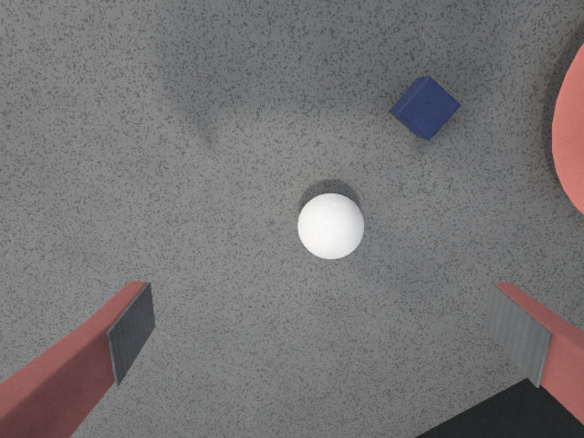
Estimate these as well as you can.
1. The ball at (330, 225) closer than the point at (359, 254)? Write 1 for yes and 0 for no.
1
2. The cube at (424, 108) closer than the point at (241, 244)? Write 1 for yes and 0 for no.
1
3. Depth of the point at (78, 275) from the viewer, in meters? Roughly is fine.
It's about 0.28 m away.
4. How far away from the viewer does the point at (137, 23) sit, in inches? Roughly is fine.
Estimated at 9 in.
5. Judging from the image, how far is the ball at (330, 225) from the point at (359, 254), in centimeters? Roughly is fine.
~6 cm
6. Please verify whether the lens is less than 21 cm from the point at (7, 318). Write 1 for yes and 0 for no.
0
